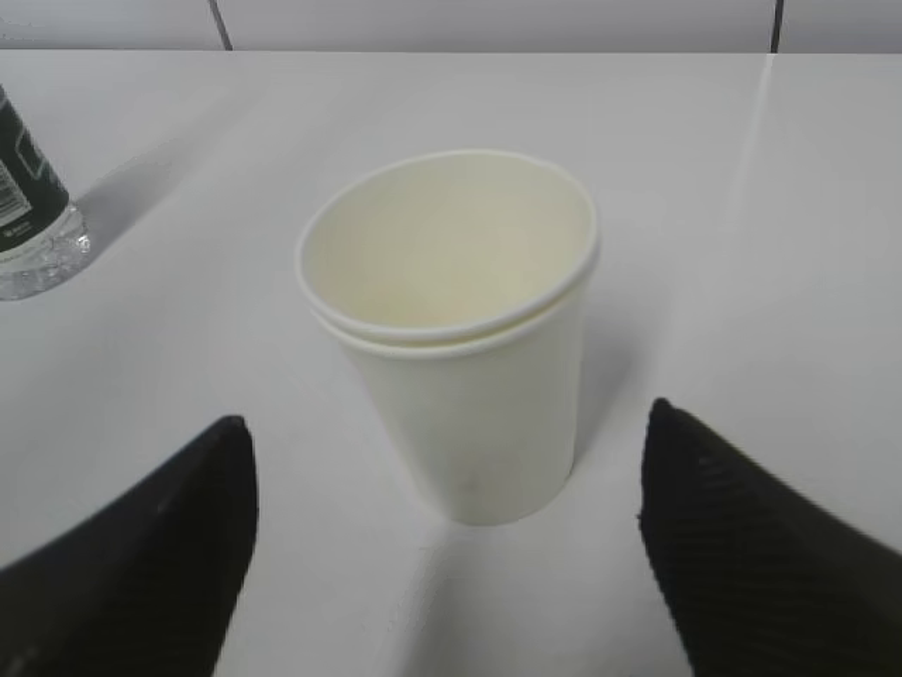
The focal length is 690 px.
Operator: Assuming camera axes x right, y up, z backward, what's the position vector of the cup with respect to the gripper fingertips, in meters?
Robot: (-0.001, 0.039, -0.078)
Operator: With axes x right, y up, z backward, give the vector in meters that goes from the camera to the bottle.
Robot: (-0.193, 0.034, -0.330)
